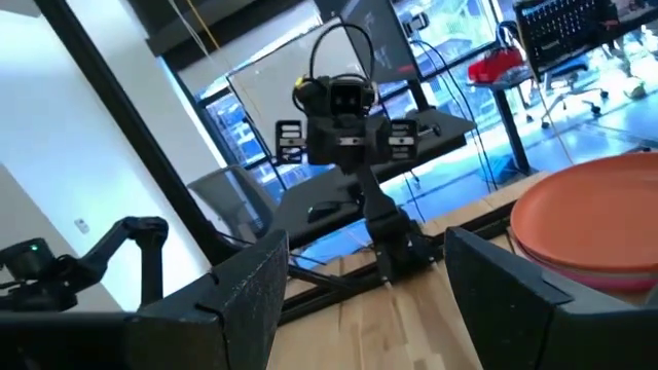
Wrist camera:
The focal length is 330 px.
please estimate depth for the spot at (70, 94)
2.98 metres
Say which is nearer to the lens: the spot at (35, 89) or the spot at (531, 103).
the spot at (35, 89)
How far is the spot at (38, 52) from where the picture was taken?
2.86 metres
The spot at (272, 212) is how far from the camera?
2.16 metres
Guess how far the spot at (208, 165) is from the lens.
3.58 metres
Give me the range from the camera to the spot at (525, 46).
2.04 metres
